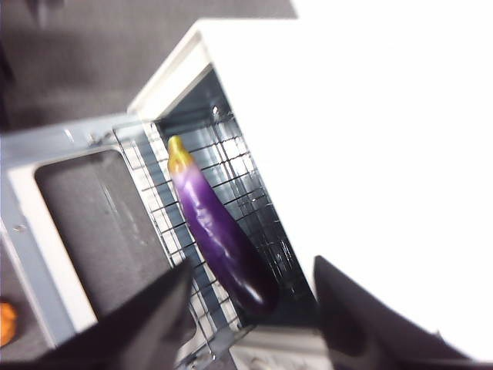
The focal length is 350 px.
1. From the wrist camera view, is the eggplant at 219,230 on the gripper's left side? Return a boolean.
true
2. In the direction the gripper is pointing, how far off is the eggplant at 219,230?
193 mm.
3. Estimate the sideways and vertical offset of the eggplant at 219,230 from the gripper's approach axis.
Left: 32 mm and down: 92 mm.
